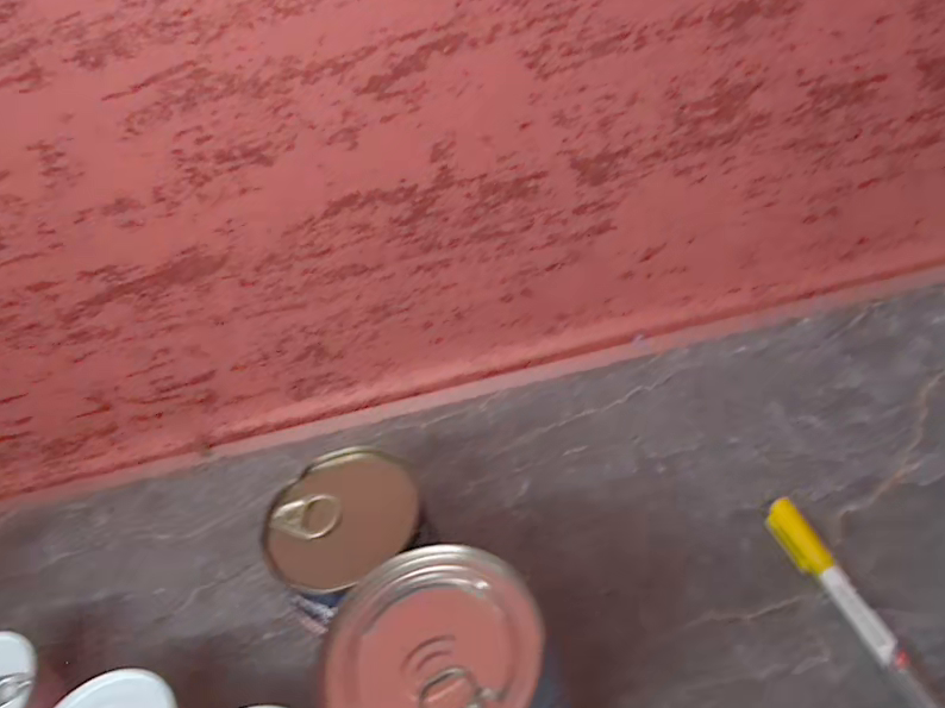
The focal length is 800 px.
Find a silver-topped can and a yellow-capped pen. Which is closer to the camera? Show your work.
Silver-topped can: at (343, 519), depth ≈ 35.3 cm
Yellow-capped pen: at (788, 524), depth ≈ 39.7 cm
Compare the depths: 35.3 < 39.7
Closer to the camera: silver-topped can
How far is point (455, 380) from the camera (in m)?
0.578
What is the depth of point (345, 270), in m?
0.529
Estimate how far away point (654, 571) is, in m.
0.411
